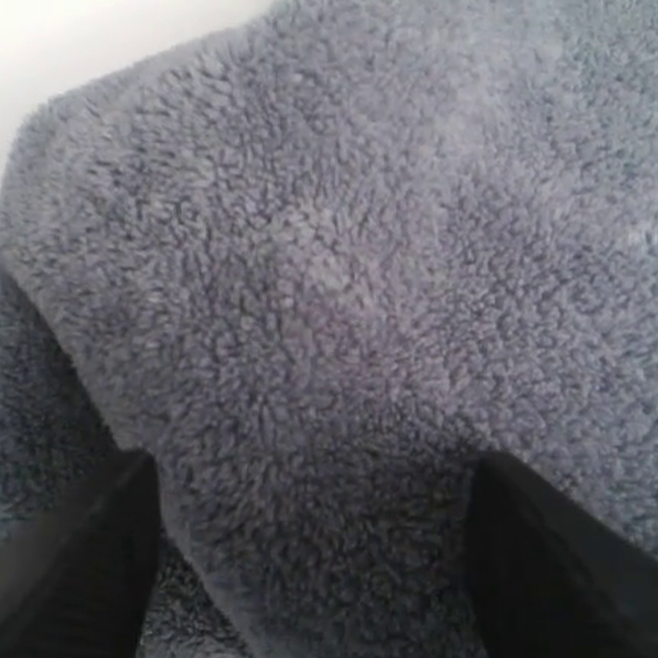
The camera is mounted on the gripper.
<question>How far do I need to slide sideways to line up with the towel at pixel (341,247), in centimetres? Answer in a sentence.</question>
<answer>Relative to the jaws, the side-to-side position of the towel is 0.5cm right.</answer>
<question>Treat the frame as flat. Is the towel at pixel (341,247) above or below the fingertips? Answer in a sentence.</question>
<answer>In the frame, the towel at pixel (341,247) is above the fingertips.</answer>
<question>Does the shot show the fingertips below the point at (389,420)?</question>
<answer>Yes.</answer>
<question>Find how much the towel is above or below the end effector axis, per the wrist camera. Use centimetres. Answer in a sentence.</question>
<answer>The up/down offset of the towel from the tool axis, in the end effector's frame, is 4.1cm up.</answer>
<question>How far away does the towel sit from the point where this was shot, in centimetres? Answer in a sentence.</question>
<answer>From where the picture was taken, the towel is about 13.4cm away.</answer>
